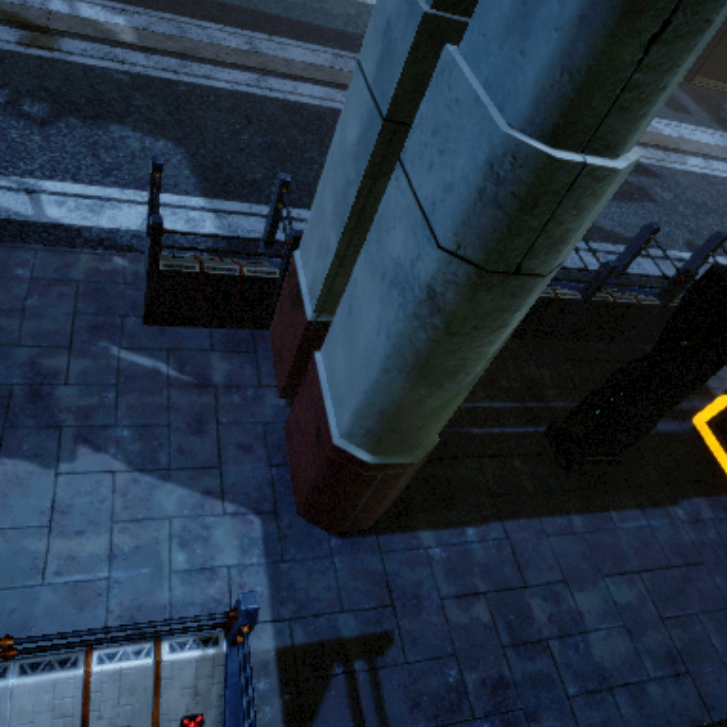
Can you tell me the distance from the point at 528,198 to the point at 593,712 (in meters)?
4.23

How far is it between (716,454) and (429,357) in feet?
16.7

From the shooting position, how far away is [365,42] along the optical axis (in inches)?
152

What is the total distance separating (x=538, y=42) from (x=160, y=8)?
1007 centimetres

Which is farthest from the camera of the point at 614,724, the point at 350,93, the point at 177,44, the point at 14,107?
the point at 177,44

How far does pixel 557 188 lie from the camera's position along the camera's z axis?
8.40 ft

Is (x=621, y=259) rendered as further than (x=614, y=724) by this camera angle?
Yes

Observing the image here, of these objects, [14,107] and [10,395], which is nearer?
[10,395]

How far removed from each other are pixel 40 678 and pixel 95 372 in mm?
2656

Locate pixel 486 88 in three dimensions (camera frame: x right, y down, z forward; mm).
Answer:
(545, -1224, 2614)

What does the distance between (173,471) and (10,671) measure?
1.90 metres

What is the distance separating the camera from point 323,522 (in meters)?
4.92

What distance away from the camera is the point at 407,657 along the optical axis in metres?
4.71

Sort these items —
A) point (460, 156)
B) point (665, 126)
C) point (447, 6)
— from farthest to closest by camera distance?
point (665, 126) > point (447, 6) > point (460, 156)

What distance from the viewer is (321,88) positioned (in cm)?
1002

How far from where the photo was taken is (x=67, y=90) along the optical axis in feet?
25.5

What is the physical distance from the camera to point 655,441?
7.04 metres

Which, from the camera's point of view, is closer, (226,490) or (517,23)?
(517,23)

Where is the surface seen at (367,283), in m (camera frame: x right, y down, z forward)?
(0.02, -0.51, 3.75)

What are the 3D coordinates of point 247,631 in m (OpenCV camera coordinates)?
(-0.62, 1.41, 3.35)

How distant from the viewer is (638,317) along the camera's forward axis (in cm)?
766

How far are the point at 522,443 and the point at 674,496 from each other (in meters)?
1.75

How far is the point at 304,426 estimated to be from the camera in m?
4.84
